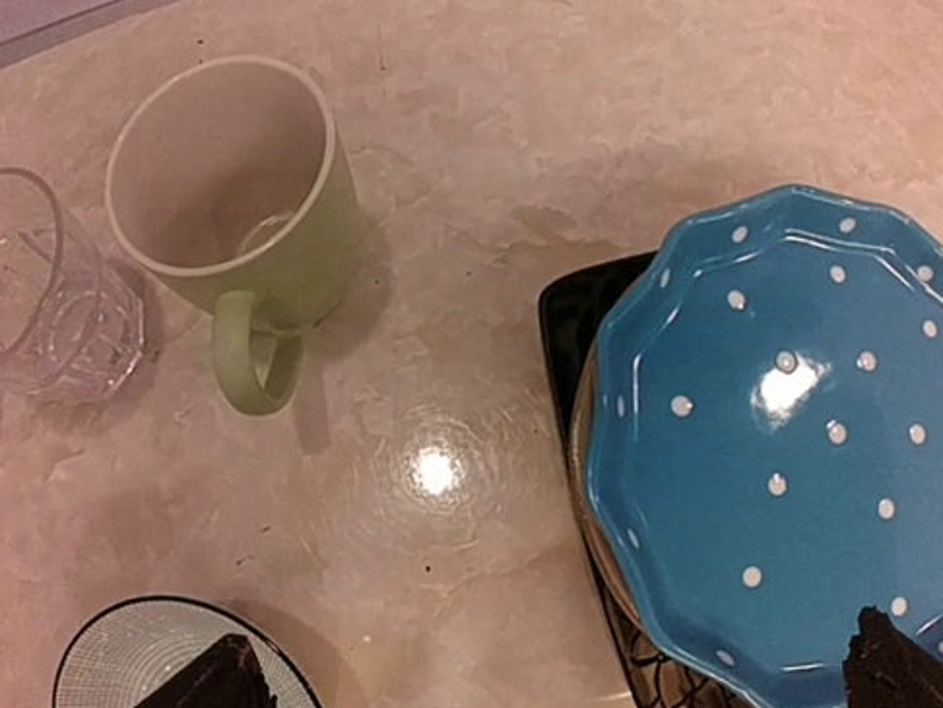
If this photo were placed immediately to the right of another photo, would the pale green ceramic mug at [229, 183] be closer to the join than to this photo's outer edge?

yes

If someone slid the pale green ceramic mug at [229, 183] farther out on the gripper's same side, would it move left or right as seen by the camera?

left

